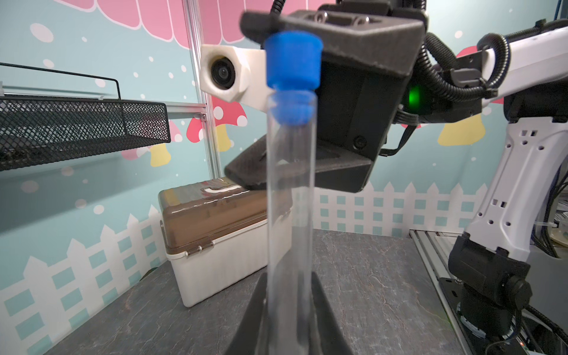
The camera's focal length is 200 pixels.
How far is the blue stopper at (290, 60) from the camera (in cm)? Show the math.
Physical size ~ 1.7 cm
Opposite edges: (266, 60), (320, 60)
Apparent size = 320 - 266 = 54 px
Depth = focal length * physical size / apparent size = 200 * 1.7 / 54 = 6.3 cm
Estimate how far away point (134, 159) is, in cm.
55.6
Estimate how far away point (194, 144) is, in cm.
76.3
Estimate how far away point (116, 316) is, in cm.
42.7
